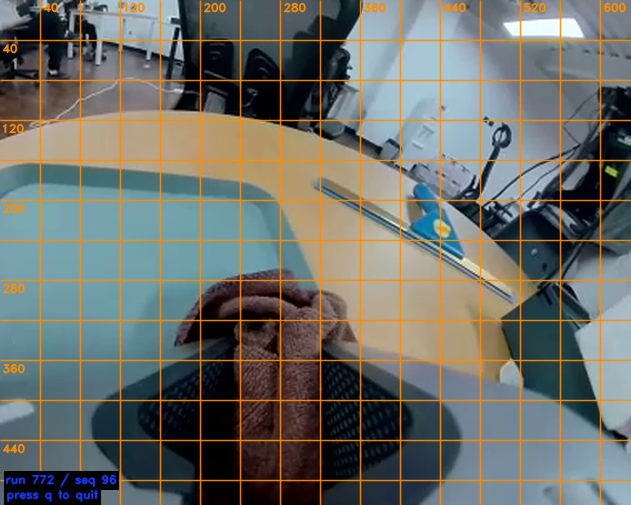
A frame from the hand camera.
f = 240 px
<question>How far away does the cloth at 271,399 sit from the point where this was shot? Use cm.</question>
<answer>About 8.4 cm.</answer>
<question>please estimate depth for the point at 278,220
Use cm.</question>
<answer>About 20.2 cm.</answer>
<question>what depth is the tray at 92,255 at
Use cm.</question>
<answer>About 11.3 cm.</answer>
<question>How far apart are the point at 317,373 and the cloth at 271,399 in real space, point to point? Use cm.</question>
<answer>About 1.9 cm.</answer>
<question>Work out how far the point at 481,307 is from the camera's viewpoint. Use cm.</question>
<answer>About 28.2 cm.</answer>
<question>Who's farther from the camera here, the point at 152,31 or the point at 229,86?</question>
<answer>The point at 152,31.</answer>
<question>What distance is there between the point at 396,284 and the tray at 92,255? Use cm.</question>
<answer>About 24.5 cm.</answer>
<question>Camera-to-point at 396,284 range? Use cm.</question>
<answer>About 23.4 cm.</answer>
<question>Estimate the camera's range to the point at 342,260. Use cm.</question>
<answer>About 22.2 cm.</answer>
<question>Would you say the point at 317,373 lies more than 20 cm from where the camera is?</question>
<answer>Nope.</answer>
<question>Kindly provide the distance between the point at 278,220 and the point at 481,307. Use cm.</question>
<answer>About 27.0 cm.</answer>
